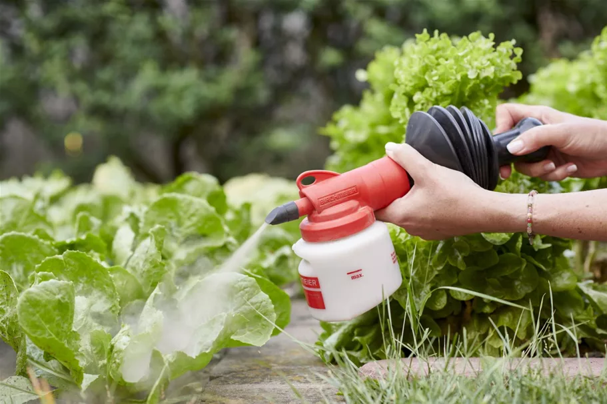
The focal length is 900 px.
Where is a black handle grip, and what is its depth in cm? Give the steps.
Position in the image: (510, 136)
Edge pixels: (497, 151), (549, 146)
Size in the image = √((549 − 497)² + (151 − 146)²) = 52 px
Physical size ≈ 5.7 cm
Depth = focal length × physical size / size in the image = 900 × 5.7 / 52 = 98.7 cm
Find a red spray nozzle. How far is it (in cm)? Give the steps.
Position in the image: (343, 200)
Edge pixels: (270, 223), (408, 176)
Size in the image = √((408 − 270)² + (223 − 176)²) = 146 px
Physical size ≈ 15.1 cm
Depth = focal length × physical size / size in the image = 900 × 15.1 / 146 = 93.1 cm
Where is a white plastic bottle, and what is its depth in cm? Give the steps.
Position in the image: (349, 272)
Edge pixels: (305, 293), (394, 252)
Size in the image = √((394 − 305)² + (293 − 252)²) = 98 px
Physical size ≈ 10.0 cm
Depth = focal length × physical size / size in the image = 900 × 10.0 / 98 = 91.8 cm
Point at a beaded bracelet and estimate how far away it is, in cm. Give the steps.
Position in the image: (530, 215)
Edge pixels: (530, 243), (531, 191)
Size in the image = √((531 − 530)² + (243 − 191)²) = 52 px
Physical size ≈ 5.3 cm
Depth = focal length × physical size / size in the image = 900 × 5.3 / 52 = 91.7 cm
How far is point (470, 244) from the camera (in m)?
1.005
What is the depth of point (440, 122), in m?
0.944
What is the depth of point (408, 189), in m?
0.955
